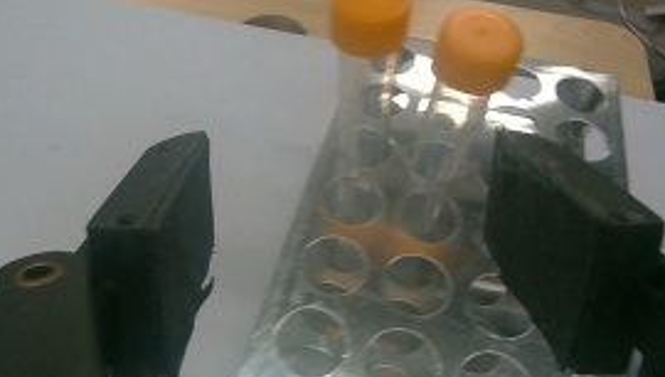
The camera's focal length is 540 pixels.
<question>Less than 5.9 cm between the lens and the metal rack located at (432, 336)? Reply YES or NO.</question>
<answer>NO</answer>
<question>Determine whether the point at (264, 85) is located at a distance greater than 24 cm from the camera. Reply YES or NO.</question>
<answer>YES</answer>
<question>distance camera the point at (230, 136)
Answer in a sentence.</question>
<answer>It's about 27 cm away.</answer>
<question>How far would I have to move to get from the point at (264, 85) to the metal rack located at (432, 336) in a straight line? Tell me briefly.</question>
<answer>Approximately 20 cm.</answer>
